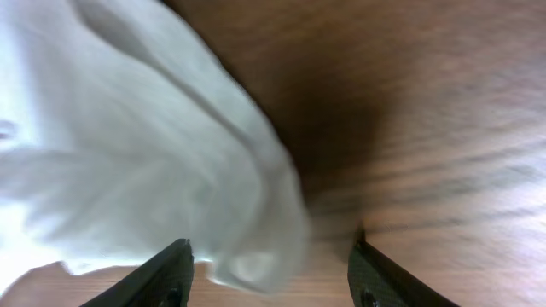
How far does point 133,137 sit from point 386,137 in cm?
9.0

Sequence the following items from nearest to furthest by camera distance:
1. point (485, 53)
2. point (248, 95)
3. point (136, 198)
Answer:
point (485, 53) < point (248, 95) < point (136, 198)

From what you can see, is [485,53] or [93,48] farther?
[93,48]

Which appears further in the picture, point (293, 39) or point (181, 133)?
point (181, 133)

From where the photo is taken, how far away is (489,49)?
0.06m

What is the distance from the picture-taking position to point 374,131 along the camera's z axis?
0.260 ft

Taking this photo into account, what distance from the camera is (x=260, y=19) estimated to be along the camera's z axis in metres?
0.08

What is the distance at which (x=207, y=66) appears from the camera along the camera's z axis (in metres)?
0.09

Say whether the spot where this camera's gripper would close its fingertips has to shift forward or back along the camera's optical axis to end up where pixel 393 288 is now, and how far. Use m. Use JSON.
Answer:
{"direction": "back", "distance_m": 0.032}

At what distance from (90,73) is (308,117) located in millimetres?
81

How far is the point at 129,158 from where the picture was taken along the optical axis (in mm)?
111

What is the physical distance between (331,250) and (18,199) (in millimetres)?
138

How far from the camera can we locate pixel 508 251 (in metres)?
0.08

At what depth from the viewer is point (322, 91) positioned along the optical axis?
80 millimetres

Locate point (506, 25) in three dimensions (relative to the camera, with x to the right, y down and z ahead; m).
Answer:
(0.052, -0.028, 0.060)

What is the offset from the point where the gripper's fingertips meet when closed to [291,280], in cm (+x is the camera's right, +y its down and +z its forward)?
(0.9, 1.8, 1.9)

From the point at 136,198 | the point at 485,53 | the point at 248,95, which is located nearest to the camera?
the point at 485,53

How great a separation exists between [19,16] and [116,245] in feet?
0.31

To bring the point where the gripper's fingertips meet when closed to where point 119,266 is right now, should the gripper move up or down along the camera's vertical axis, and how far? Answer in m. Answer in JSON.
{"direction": "down", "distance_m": 0.032}

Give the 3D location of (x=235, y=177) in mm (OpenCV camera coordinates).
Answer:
(-13, 9, 99)

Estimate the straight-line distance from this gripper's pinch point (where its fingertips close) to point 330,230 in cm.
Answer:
2.3

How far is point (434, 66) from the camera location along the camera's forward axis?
68mm

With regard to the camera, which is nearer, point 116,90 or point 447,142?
point 447,142

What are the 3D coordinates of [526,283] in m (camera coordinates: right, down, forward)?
(0.075, 0.039, 0.081)

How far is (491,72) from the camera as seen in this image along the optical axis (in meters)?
0.06

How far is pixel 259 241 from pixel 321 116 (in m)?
0.06

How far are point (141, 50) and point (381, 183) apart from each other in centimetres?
8.9
